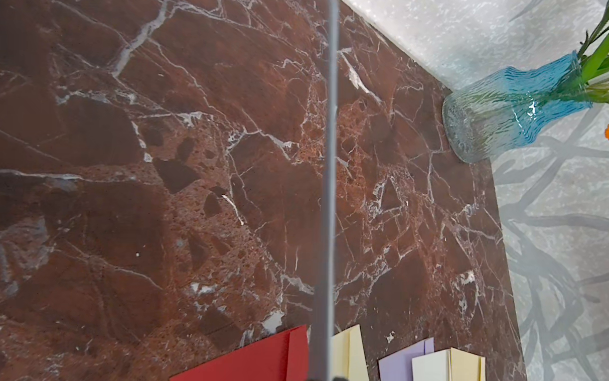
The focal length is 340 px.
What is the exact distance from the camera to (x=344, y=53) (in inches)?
16.84

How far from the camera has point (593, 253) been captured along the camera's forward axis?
23.92 inches

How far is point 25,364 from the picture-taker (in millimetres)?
177

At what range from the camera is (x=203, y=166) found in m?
0.266

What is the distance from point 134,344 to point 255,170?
0.488ft

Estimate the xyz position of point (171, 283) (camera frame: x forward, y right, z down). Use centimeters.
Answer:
(23.1, -8.9, 5.9)

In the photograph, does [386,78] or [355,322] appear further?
[386,78]

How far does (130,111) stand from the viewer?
241 millimetres

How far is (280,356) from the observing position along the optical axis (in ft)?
0.876

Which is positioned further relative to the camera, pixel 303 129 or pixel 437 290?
pixel 437 290

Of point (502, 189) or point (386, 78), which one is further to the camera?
point (502, 189)

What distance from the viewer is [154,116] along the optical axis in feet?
0.825

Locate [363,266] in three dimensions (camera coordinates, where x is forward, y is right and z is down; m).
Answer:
(0.359, 0.065, 0.078)

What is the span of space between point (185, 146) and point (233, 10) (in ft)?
0.466

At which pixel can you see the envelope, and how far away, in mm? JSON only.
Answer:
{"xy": [357, 366], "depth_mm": 317}

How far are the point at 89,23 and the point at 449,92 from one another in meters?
0.579

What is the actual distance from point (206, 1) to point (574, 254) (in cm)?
75.0

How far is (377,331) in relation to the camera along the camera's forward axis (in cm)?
35.0
